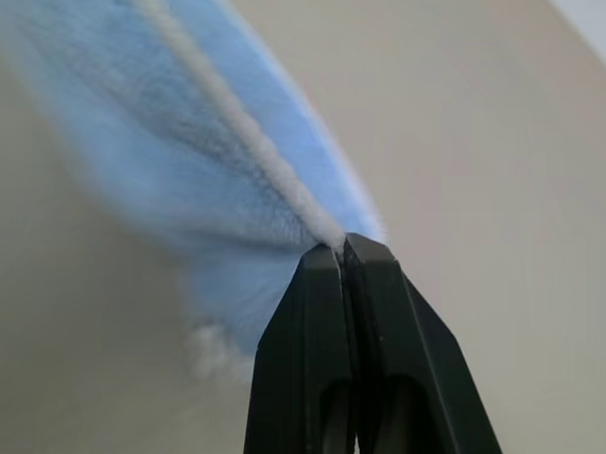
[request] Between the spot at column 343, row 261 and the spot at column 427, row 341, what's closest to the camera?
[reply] the spot at column 427, row 341
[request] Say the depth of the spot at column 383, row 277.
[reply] about 7.2 cm
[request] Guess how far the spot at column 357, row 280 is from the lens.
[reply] about 7.5 cm
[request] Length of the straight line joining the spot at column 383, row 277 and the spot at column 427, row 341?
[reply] about 1.3 cm
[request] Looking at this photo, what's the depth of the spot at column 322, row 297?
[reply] about 7.0 cm
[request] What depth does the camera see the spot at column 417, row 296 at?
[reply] about 7.2 cm
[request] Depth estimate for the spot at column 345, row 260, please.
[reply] about 8.6 cm
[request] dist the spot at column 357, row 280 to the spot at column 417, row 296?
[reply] about 1.1 cm
